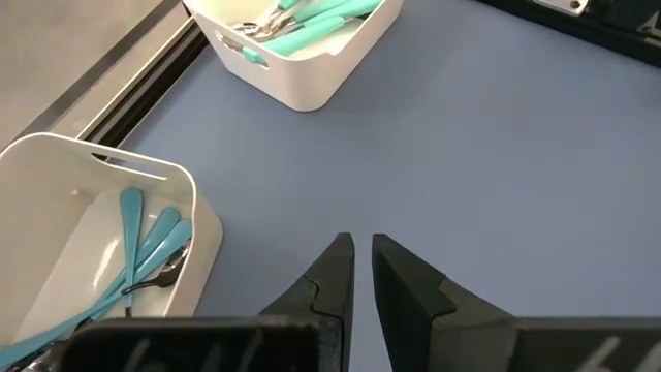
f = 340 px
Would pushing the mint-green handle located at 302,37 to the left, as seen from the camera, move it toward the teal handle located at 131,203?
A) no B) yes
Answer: B
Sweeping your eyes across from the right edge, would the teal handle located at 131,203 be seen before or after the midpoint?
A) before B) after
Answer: B
